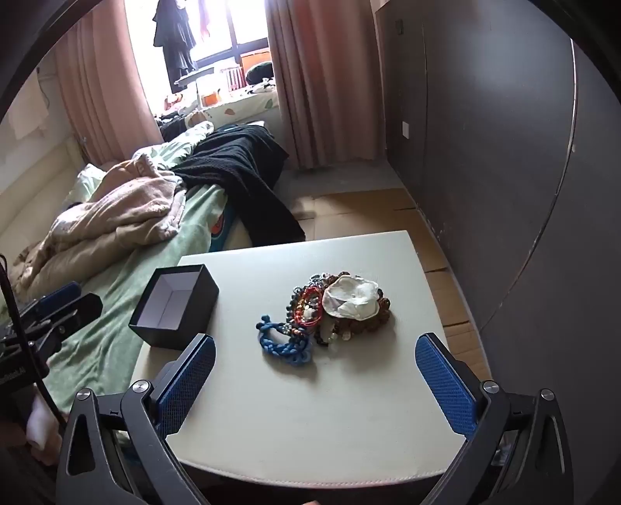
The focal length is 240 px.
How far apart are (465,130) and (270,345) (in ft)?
2.661

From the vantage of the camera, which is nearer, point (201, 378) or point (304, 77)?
point (201, 378)

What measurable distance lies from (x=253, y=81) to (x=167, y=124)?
0.770 m

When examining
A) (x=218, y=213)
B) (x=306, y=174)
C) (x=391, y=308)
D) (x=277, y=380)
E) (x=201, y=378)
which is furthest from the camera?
(x=306, y=174)

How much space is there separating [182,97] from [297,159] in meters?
1.642

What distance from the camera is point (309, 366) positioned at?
258mm

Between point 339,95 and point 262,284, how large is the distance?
4.699 ft

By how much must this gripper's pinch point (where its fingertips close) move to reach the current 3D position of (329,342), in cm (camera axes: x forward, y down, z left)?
(13.9, 5.1, -1.7)

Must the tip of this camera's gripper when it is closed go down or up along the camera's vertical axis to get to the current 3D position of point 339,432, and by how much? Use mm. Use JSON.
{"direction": "down", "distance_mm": 129}

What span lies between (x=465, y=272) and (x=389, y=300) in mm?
625

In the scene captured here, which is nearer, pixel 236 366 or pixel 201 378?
pixel 201 378

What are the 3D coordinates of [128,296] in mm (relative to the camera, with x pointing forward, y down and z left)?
(375, 59, 374)

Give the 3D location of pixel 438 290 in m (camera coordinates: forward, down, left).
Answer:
(0.795, 0.085, -0.460)

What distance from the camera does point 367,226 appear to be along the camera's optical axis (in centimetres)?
111.4

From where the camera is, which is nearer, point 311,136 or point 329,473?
point 329,473

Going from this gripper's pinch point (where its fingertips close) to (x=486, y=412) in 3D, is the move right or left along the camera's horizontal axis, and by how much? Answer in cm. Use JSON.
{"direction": "right", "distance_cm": 5.2}

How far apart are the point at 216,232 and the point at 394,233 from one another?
53.1cm

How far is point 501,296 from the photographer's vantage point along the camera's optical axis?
0.522 m

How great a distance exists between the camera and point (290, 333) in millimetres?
272

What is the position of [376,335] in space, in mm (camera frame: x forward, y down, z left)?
(270, 81, -74)

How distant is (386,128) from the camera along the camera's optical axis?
141.0 cm

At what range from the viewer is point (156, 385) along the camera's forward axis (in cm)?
6.4

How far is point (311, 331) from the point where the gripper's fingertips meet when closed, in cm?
15.3

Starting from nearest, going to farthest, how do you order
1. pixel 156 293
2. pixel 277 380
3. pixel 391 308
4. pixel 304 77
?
pixel 277 380 → pixel 391 308 → pixel 156 293 → pixel 304 77

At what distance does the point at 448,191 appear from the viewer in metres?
0.787

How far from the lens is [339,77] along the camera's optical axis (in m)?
1.132

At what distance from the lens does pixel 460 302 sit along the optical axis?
743 mm
